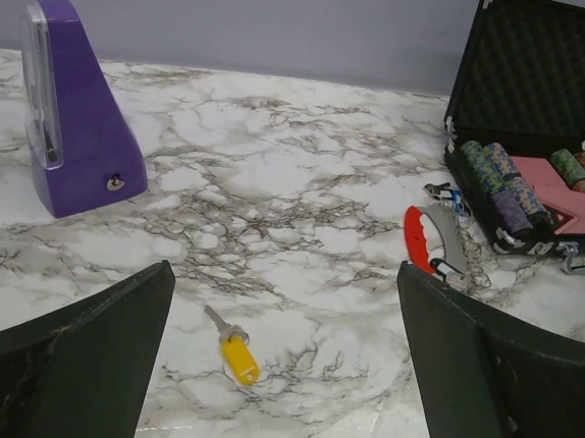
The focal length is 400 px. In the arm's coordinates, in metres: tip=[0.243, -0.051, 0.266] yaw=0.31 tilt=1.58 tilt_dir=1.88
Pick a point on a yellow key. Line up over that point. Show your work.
Yellow key: at (233, 340)
Going straight down, the gripper lands at: (224, 435)
Error right in the picture ≈ -0.002 m
Error up in the picture ≈ 0.082 m
Picture right, in the arm's axes = (cos(yaw), sin(yaw)) = (cos(0.31), sin(0.31)) = (0.952, 0.305)
Picture up, in the arm's axes = (-sin(yaw), cos(yaw)) = (-0.305, 0.952)
Move = error right × picture right + error up × picture up = -0.002 × (0.952, 0.305) + 0.082 × (-0.305, 0.952) = (-0.027, 0.077) m
Goal = tip + move = (0.243, -0.051) + (-0.027, 0.077) = (0.216, 0.026) m
Distance to move = √((-0.027)² + 0.077²) = 0.082 m
Already lined up (within 0.02 m)? 0.082 ≥ 0.02, so no
